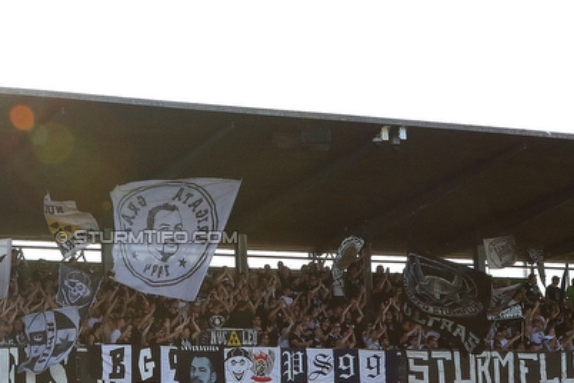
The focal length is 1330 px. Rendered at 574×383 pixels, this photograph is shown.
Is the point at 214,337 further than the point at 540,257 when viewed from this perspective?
No

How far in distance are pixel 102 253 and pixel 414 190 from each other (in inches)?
303

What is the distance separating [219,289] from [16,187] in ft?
16.8

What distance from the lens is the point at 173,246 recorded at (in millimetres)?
27072

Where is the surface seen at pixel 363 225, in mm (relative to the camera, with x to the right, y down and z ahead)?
(1959, 874, 34881)

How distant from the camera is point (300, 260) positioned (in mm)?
36534

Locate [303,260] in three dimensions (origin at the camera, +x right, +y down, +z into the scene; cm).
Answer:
(44, 189, 3654)

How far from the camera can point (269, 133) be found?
27557mm

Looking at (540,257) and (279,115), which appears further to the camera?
(540,257)

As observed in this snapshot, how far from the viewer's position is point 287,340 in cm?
2936

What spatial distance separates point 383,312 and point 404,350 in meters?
3.76

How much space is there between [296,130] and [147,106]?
3644mm

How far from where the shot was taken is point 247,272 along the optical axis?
31.7 meters

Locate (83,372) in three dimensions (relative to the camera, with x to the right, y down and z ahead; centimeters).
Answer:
(-373, 332, 2419)

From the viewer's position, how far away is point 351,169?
30221 mm

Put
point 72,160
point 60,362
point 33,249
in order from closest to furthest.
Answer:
point 60,362, point 72,160, point 33,249

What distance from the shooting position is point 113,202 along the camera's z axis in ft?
87.3

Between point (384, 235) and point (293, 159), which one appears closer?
point (293, 159)

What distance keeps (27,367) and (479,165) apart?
40.8 feet

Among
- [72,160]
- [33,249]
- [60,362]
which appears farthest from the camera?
[33,249]

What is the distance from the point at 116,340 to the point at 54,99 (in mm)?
5291

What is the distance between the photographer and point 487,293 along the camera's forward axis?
31.6 m

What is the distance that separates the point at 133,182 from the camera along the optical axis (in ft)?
93.6
